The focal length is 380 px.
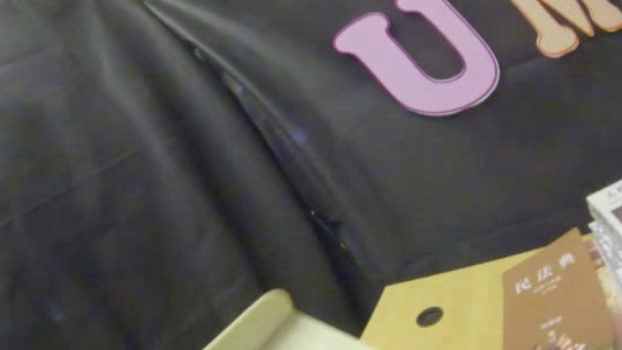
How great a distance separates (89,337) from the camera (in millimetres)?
521

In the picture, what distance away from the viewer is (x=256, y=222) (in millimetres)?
869

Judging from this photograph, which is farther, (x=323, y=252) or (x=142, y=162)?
(x=323, y=252)

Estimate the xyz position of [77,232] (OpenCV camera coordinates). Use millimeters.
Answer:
(-423, 105, 598)

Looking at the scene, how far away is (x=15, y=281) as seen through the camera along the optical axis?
1.600 feet

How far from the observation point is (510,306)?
0.538 metres

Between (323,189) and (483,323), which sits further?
(323,189)

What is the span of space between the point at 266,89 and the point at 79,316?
74.6 centimetres

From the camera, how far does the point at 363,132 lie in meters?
0.902

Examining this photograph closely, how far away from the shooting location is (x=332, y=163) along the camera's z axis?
3.140ft

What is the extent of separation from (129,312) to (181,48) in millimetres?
767

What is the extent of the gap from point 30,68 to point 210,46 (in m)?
0.462

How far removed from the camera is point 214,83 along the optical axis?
0.934 meters

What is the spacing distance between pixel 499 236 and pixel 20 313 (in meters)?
1.010

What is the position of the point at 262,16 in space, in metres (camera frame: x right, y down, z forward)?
(-0.082, -0.460, 0.886)

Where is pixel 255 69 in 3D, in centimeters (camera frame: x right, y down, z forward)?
(-12.1, -31.5, 95.4)

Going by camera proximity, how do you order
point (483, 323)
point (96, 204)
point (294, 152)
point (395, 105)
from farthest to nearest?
point (294, 152), point (395, 105), point (96, 204), point (483, 323)

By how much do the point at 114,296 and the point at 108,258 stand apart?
0.085 metres

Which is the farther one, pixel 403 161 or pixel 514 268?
pixel 403 161

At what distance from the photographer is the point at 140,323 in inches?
23.21

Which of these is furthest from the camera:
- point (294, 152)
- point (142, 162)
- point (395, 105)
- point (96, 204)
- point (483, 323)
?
point (294, 152)

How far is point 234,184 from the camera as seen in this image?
2.864 feet

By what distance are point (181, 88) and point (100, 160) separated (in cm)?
31.2
